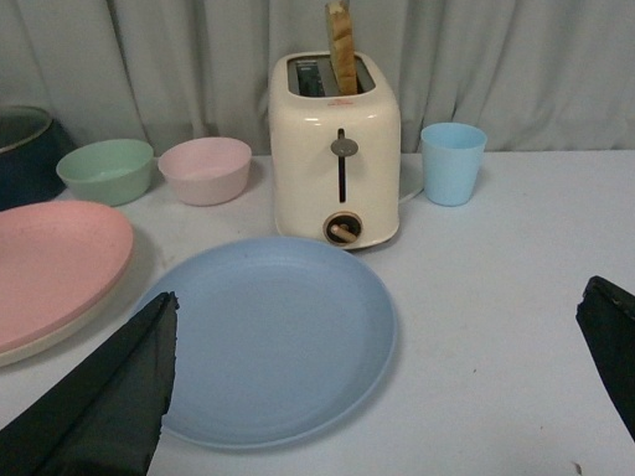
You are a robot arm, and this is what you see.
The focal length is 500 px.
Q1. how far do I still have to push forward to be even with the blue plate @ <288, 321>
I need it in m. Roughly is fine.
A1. around 0.24 meters

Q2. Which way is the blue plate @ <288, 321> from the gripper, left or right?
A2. left

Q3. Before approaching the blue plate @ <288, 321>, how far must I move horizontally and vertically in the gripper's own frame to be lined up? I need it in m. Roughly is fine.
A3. left 0.04 meters, then down 0.26 meters

